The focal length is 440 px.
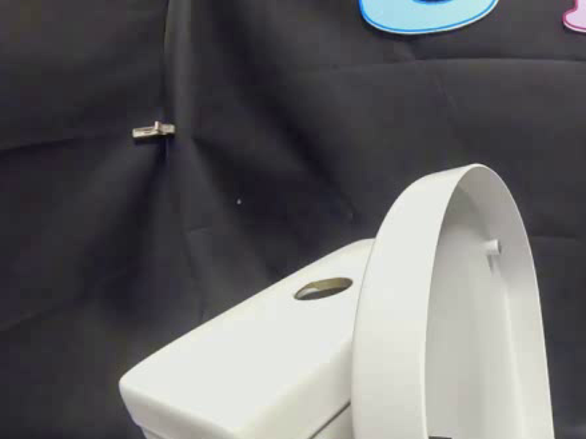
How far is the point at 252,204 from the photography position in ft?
2.961

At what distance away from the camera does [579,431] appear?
0.634 metres

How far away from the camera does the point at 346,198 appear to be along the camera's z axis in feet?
2.598

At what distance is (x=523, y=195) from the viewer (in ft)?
2.043

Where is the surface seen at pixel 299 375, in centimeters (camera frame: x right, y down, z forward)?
(0.0, 7.8, 18.2)

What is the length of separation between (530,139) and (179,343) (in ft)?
1.972

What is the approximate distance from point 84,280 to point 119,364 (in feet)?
0.739

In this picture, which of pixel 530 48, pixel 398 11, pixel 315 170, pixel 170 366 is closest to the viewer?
pixel 170 366

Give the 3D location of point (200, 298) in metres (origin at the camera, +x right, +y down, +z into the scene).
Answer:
(-0.223, 0.199, 1.009)

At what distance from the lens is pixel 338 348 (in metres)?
0.199

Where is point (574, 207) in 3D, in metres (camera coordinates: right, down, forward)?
(0.429, -0.039, 0.582)

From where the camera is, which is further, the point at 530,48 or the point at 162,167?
the point at 162,167

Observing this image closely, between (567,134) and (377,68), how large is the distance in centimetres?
33.9

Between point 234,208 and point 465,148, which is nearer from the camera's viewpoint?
point 465,148

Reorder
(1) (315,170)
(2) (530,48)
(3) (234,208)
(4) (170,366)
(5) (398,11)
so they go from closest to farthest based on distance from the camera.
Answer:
(4) (170,366)
(2) (530,48)
(5) (398,11)
(1) (315,170)
(3) (234,208)

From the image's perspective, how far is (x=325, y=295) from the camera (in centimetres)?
28.2

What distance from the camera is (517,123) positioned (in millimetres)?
607

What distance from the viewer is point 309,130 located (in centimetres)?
79.8

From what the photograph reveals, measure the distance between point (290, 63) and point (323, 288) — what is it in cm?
63.4

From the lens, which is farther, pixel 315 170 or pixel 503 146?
pixel 315 170

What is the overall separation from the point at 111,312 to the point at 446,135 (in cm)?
74.8

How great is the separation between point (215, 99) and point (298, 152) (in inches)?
9.44

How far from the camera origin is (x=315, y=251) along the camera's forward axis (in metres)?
0.860
